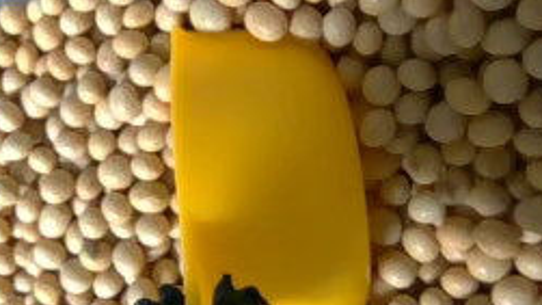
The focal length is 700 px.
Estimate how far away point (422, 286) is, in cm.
11.9
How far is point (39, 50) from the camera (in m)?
0.14
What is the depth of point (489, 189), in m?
0.11
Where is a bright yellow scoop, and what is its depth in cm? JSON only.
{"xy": [271, 193], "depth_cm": 11.2}
